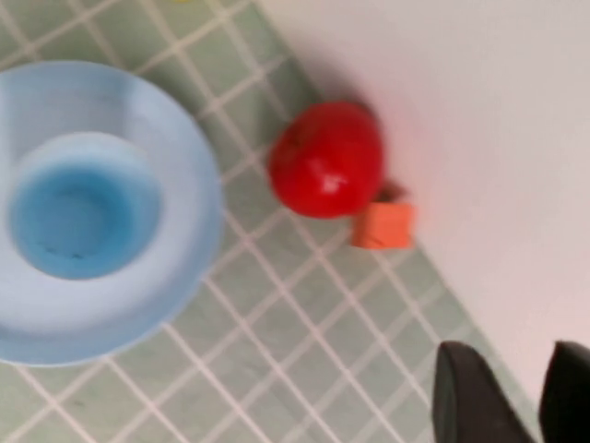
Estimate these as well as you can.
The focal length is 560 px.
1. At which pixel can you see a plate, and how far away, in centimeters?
(189,184), 40cm
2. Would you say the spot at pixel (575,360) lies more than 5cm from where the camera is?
yes
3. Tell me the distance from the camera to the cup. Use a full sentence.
Relative to the camera, the cup sits at a depth of 37cm.
